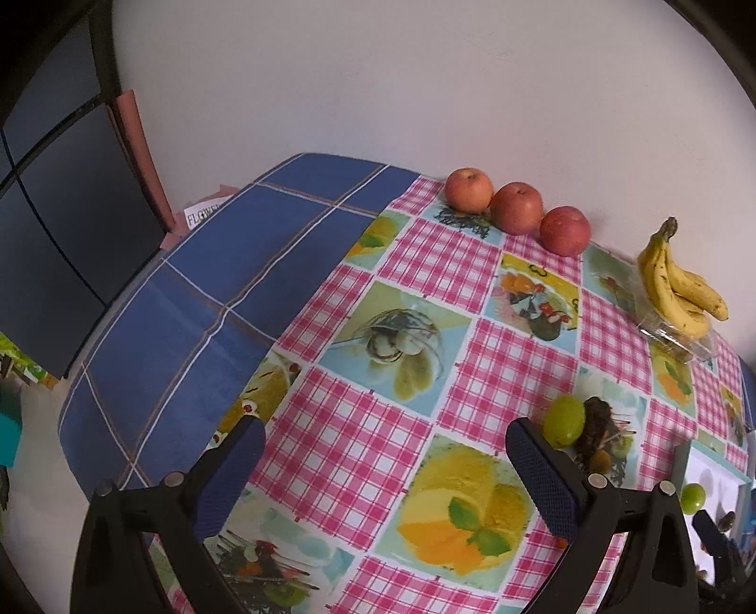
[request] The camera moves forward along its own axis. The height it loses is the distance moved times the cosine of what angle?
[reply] about 36°
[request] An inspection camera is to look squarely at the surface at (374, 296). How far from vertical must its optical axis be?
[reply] about 0°
